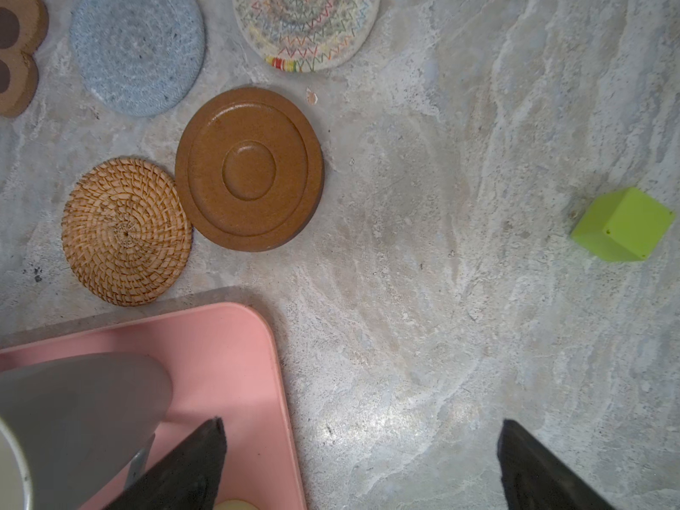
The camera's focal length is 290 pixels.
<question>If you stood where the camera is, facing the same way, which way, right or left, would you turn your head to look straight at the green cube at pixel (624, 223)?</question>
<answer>right</answer>
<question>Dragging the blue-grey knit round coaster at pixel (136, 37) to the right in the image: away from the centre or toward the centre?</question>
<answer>toward the centre</answer>
